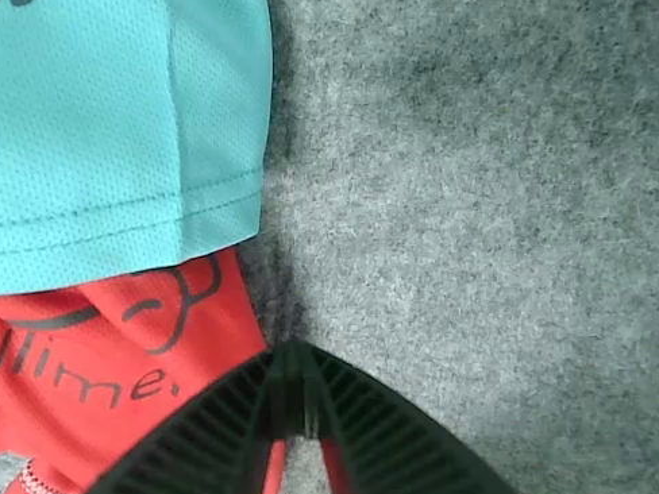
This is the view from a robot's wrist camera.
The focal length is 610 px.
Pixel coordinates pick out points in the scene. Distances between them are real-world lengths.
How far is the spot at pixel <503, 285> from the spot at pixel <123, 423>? The spot at pixel <123, 423> lies at a distance from the spot at pixel <503, 285> of about 5.3 inches.
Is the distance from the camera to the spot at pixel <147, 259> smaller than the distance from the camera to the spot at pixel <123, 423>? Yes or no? Yes
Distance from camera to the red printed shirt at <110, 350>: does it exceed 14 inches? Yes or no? No
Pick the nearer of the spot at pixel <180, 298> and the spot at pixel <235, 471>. Of the two, the spot at pixel <180, 298> and the spot at pixel <235, 471>, the one nearest the camera is the spot at pixel <235, 471>.
